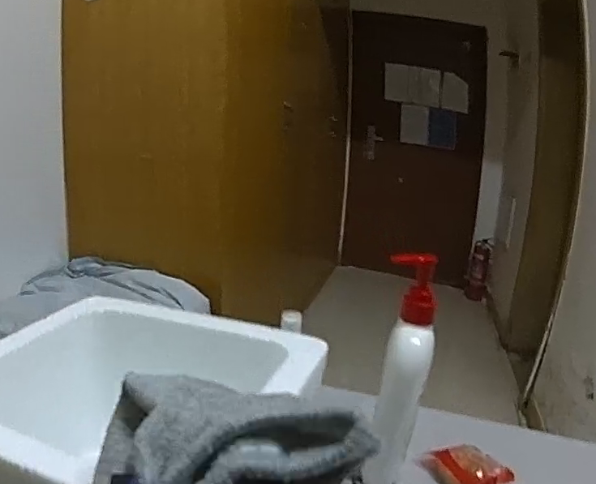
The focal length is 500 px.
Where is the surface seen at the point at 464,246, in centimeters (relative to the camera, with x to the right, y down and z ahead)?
(131.9, -1.8, 379.7)

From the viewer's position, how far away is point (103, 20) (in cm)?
143.0

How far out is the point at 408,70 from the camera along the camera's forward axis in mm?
3645

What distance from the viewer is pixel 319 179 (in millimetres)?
2927

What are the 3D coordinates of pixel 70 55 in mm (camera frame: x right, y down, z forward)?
(-708, -671, 1482)

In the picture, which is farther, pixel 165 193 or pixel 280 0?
pixel 280 0

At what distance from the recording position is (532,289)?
2.63 metres

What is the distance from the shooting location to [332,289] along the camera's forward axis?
341.4cm

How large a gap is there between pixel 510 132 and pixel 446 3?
1.09 metres

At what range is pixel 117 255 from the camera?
5.239ft

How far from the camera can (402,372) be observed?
0.37m

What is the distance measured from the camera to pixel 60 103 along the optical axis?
1.51m

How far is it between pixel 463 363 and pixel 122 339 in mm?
2466

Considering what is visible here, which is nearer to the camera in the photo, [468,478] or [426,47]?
[468,478]

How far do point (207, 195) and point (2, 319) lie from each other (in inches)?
27.61

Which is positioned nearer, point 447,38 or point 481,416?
point 481,416

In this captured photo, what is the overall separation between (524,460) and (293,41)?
1.98m

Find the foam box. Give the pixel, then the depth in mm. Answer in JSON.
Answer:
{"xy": [36, 449], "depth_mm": 157}
